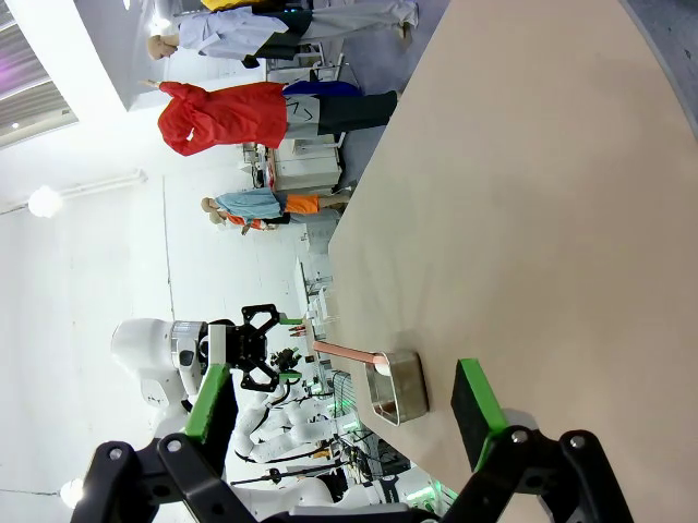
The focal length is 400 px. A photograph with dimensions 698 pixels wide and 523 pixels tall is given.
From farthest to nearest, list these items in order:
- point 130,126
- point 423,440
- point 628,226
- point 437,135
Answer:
point 130,126 > point 423,440 > point 437,135 > point 628,226

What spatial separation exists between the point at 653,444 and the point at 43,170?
5.180 m

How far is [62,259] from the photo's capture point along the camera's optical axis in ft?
12.912

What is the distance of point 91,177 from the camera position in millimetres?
3980

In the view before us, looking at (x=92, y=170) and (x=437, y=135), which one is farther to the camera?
(x=92, y=170)

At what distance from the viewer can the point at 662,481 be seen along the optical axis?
0.585 feet

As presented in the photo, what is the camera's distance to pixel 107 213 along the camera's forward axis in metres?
4.199

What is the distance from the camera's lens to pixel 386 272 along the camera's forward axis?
2.421 feet

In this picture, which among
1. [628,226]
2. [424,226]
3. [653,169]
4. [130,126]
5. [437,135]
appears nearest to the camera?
[653,169]

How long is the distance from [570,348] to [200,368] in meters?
0.516

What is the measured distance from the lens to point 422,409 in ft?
1.998

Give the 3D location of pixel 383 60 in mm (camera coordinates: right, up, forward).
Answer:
(241, 1534, 2628)

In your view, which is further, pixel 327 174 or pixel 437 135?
pixel 327 174

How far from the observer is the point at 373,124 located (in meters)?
2.486

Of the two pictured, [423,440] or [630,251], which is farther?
[423,440]

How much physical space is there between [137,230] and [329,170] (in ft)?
7.926

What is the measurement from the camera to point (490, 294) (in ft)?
1.307

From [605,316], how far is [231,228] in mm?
4704

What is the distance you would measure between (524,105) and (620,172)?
0.115 meters

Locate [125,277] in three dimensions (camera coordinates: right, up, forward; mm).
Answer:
(-2641, -100, 4138)

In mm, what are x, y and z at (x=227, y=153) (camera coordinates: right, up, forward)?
(-1575, 1481, 4747)

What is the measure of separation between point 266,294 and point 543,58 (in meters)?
4.547

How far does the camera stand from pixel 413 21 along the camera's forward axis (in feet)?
6.644
